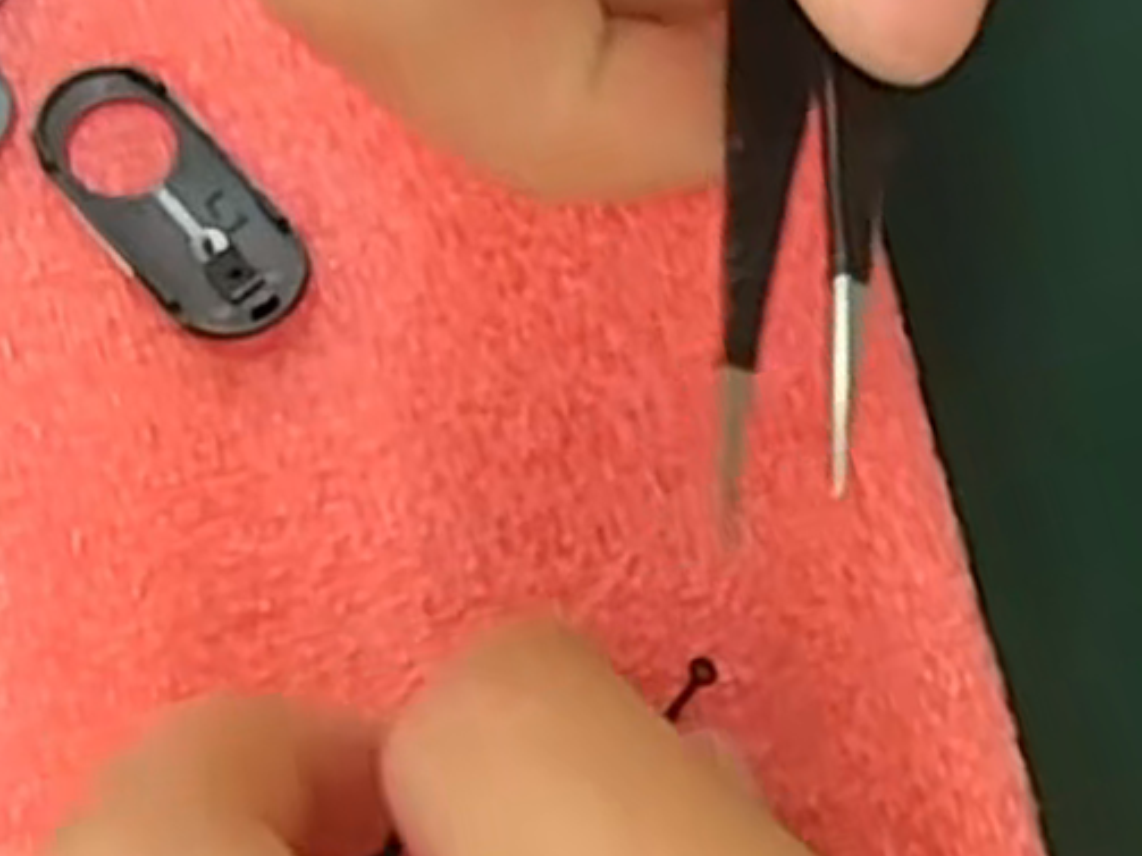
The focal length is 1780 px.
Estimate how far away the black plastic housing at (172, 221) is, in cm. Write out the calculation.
Opposite edges: (62, 80), (278, 328)
Real span ≈ 3.0 cm
Span in the image = √((278 - 62)² + (328 - 80)²) = 329 px
Distance from the camera = focal length × real span / span in the image = 1780 × 3.0 / 329 = 16.2 cm
